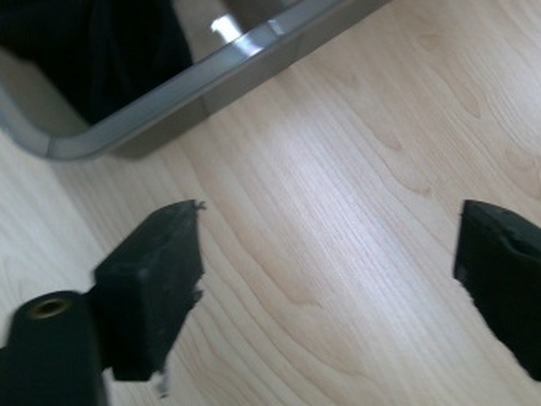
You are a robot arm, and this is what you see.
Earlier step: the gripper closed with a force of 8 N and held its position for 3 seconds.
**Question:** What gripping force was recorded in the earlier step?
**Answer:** The recorded gripping force was 8 N.

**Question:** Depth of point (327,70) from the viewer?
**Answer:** 22.2 centimeters

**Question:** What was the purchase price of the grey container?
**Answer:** The purchase price of the container cannot be determined from the photo.

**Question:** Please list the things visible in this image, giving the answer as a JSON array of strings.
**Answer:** ["light wood-grain surface", "grey container", "black item inside the container", "two dark gripper fingers"]

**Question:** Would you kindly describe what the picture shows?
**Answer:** The picture shows two dark gripper fingers above a light wood-grain surface, with part of a grey container holding something black at the upper left.

